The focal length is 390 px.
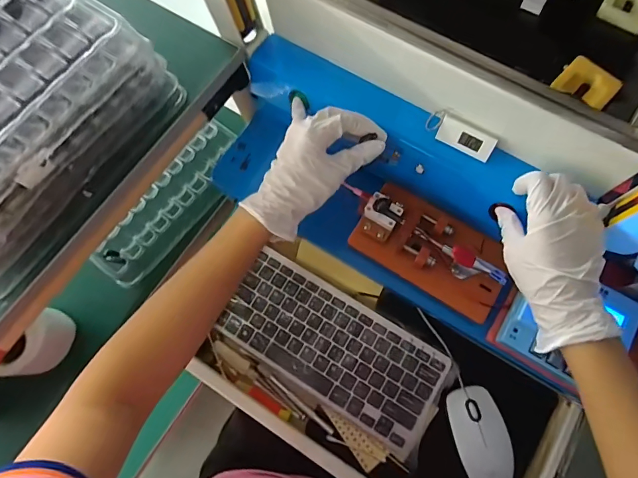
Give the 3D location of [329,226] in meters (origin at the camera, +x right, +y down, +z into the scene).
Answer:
(0.014, -0.014, 0.451)

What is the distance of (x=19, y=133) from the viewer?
1.053 feet

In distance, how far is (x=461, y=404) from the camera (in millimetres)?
424

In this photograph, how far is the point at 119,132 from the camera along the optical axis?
0.380m

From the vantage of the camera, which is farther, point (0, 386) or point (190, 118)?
point (0, 386)

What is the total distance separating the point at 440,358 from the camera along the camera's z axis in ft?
1.457

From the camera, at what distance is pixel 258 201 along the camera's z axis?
369 mm

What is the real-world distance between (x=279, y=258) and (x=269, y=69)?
22.8cm

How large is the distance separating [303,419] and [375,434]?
8.6 cm

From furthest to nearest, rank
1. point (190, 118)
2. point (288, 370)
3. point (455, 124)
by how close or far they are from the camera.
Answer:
point (288, 370) > point (190, 118) > point (455, 124)

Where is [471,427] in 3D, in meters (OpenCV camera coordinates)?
(0.166, 0.204, 0.408)

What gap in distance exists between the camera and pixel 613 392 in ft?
0.911

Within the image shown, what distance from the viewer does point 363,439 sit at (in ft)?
1.470

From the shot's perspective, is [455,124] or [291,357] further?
[291,357]

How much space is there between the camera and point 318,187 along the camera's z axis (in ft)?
1.198

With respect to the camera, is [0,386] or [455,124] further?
[0,386]

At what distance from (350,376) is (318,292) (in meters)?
0.106

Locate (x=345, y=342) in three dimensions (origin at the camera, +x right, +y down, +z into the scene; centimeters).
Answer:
(3.4, 12.4, 46.6)

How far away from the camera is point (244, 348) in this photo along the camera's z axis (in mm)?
488

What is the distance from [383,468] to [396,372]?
0.103 meters

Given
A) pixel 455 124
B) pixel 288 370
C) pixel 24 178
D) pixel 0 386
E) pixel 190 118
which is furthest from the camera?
pixel 0 386

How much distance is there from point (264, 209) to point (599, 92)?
0.327 metres

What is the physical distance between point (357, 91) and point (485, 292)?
0.852 feet
